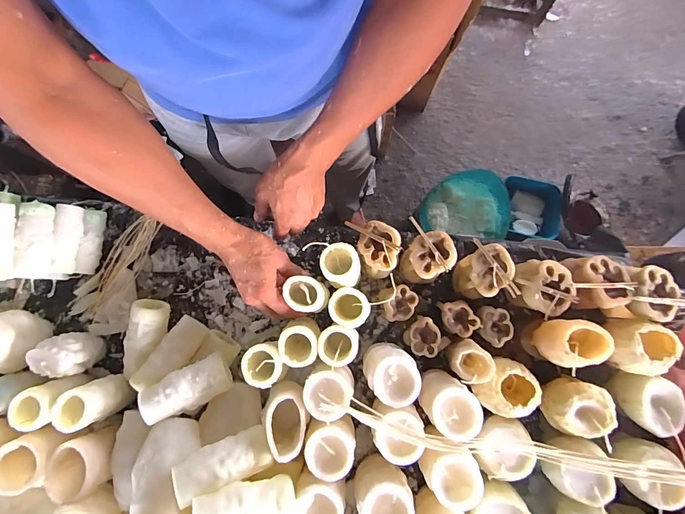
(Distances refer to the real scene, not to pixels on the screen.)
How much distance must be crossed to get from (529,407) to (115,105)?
1.956 ft

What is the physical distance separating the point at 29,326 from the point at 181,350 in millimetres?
229

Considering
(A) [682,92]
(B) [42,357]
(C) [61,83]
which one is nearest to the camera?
(C) [61,83]

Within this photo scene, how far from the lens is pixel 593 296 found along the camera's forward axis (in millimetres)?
507

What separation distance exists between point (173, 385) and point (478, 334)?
1.374ft

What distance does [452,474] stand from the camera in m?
0.45

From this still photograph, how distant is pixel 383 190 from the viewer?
50.77 inches

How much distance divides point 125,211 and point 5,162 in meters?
0.84

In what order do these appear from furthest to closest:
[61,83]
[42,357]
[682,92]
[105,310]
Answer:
[682,92] → [105,310] → [42,357] → [61,83]

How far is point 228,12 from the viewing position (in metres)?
0.23

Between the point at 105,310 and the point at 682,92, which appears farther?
the point at 682,92

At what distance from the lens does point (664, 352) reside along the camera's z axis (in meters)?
0.50

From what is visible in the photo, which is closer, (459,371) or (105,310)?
(459,371)

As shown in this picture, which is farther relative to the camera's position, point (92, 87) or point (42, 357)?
point (42, 357)

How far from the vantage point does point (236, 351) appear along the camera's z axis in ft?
1.81

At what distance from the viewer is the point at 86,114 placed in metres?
0.32

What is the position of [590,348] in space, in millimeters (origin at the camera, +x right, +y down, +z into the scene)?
(319, 117, 488)

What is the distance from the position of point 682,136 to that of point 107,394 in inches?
69.76

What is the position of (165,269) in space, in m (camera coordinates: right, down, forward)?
(-0.287, 0.018, 0.571)

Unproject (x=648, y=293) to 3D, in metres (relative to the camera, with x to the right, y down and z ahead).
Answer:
(0.406, 0.047, 0.502)

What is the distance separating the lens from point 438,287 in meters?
0.58

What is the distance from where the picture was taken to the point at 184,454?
460 millimetres

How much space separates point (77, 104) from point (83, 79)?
2.5 centimetres
